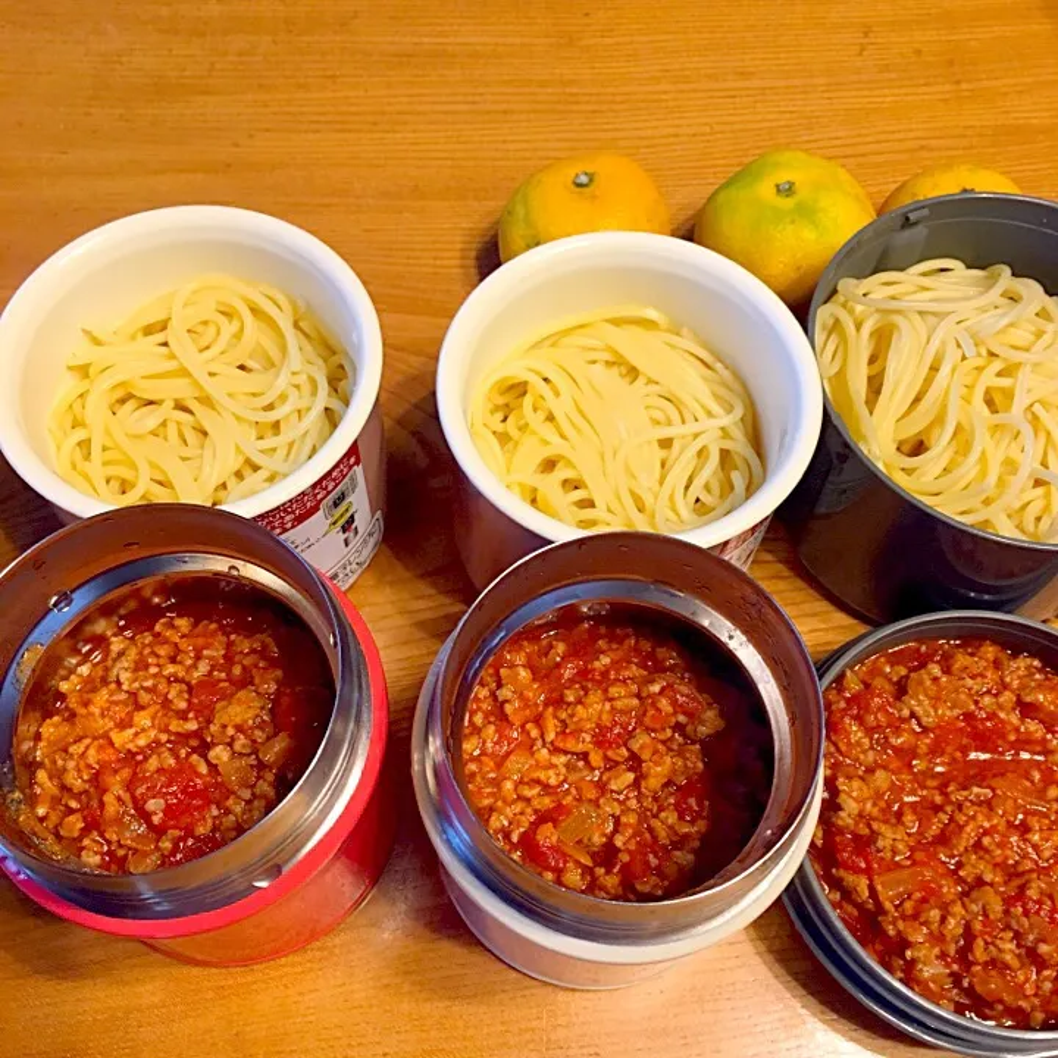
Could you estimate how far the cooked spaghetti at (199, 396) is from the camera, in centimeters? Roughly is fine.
49 cm
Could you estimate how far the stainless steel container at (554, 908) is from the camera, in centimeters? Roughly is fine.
39 cm
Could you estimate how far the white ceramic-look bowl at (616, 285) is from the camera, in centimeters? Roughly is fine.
50 cm
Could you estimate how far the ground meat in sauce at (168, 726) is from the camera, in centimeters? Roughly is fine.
43 cm
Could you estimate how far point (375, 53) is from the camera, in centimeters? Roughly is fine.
61 cm
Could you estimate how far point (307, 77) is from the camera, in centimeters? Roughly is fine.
60 cm
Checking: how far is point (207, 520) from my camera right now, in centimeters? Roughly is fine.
42 cm
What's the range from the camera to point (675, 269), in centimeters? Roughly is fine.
49 cm
